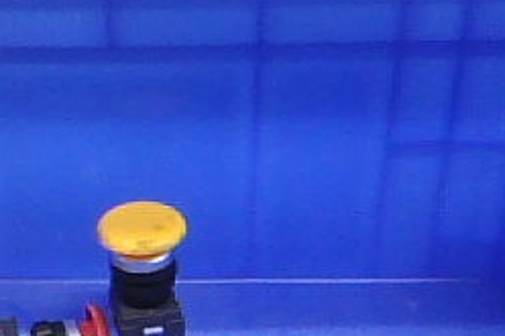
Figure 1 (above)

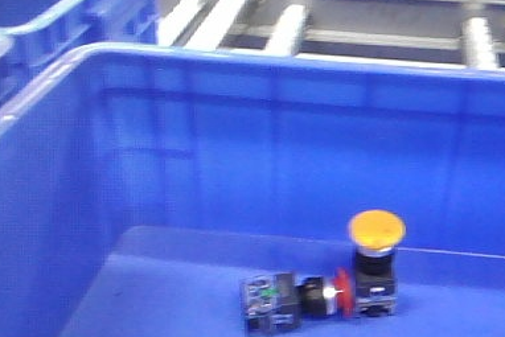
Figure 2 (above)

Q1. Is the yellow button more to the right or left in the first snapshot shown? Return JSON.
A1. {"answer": "left"}

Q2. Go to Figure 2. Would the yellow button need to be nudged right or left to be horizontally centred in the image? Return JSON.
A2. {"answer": "left"}

